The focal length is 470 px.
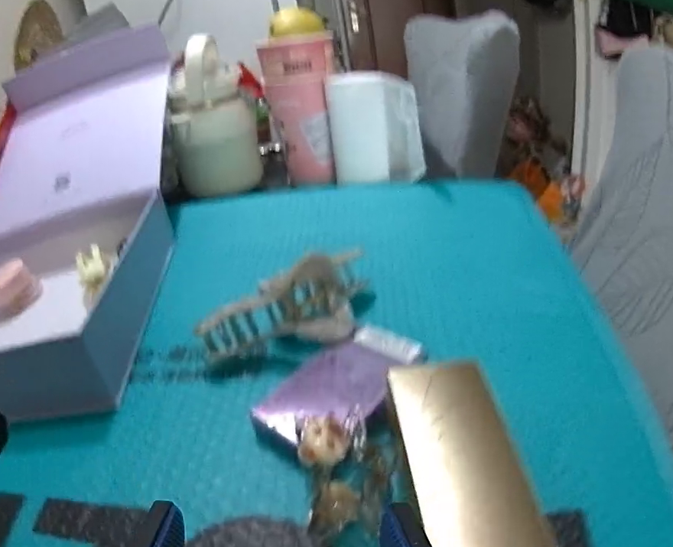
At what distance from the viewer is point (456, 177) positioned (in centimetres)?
60.2

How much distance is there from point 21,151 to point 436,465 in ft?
1.832

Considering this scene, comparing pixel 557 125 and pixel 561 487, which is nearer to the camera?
pixel 561 487

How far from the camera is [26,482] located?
20.5 cm

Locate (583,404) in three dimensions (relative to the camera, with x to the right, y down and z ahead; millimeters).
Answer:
(135, 62, 222)

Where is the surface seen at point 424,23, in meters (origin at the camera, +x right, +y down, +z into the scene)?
(0.183, -0.512, 0.846)

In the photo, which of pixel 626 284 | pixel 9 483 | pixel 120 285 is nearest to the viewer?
pixel 9 483

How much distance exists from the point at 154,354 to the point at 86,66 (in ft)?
1.392

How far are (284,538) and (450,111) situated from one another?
2.108 feet

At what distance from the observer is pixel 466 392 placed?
19.3cm

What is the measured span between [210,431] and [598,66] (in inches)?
77.89

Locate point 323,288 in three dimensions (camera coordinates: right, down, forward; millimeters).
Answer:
(-7, 8, 270)

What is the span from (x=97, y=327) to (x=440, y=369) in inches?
7.55

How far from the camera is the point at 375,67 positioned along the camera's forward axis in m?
3.687

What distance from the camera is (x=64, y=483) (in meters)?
0.205

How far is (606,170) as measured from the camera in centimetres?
43.8

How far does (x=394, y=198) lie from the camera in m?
0.450

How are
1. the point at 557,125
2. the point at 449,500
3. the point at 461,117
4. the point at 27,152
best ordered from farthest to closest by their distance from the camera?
the point at 557,125, the point at 461,117, the point at 27,152, the point at 449,500

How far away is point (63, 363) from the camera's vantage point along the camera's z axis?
0.234 metres

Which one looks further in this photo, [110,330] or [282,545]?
[110,330]

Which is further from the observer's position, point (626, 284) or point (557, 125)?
point (557, 125)

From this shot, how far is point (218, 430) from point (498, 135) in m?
0.578

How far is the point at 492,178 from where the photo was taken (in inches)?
26.40
